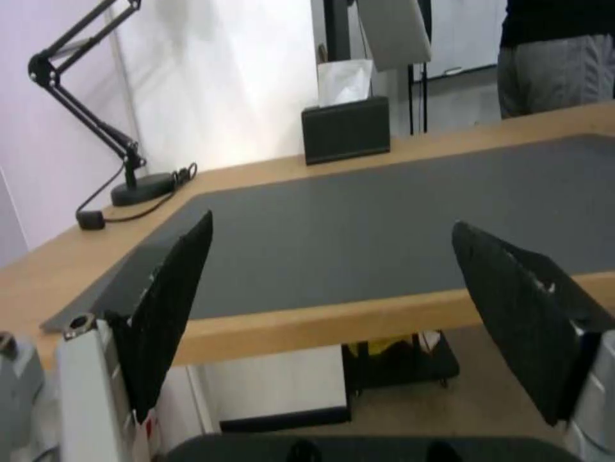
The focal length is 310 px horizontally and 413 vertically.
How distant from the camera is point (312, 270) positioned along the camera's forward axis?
0.330m

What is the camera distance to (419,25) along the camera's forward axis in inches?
64.73

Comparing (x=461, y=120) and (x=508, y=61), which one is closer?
(x=508, y=61)

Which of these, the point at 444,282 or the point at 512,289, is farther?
the point at 444,282

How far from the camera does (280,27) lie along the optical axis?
2.620 feet

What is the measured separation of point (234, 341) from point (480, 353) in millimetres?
1316

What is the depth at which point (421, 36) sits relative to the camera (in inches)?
65.57

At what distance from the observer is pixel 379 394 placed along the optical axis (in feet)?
3.989

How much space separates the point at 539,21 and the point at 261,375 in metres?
1.266

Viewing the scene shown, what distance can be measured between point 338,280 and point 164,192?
1.778ft

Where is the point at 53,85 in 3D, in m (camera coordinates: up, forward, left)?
(0.237, 0.662, 0.541)

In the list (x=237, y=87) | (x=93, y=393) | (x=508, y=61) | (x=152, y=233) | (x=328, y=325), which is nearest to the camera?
(x=93, y=393)

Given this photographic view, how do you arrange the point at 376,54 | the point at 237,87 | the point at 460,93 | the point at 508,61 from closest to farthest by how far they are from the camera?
1. the point at 237,87
2. the point at 508,61
3. the point at 376,54
4. the point at 460,93

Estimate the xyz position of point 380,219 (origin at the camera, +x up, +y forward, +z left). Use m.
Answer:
(0.013, 0.403, -0.096)

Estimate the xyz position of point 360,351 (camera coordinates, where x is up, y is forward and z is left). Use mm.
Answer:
(-374, 1313, -227)

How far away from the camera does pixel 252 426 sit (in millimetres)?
1147

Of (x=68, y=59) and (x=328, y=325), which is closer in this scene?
(x=328, y=325)

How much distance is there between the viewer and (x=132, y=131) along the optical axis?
85.2 centimetres

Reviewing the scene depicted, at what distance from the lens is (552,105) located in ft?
3.322

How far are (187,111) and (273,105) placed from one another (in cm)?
23.9

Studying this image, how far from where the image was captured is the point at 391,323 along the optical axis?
0.880ft

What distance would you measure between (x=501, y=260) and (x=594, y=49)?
1.219 metres

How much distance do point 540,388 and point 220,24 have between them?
0.887 meters
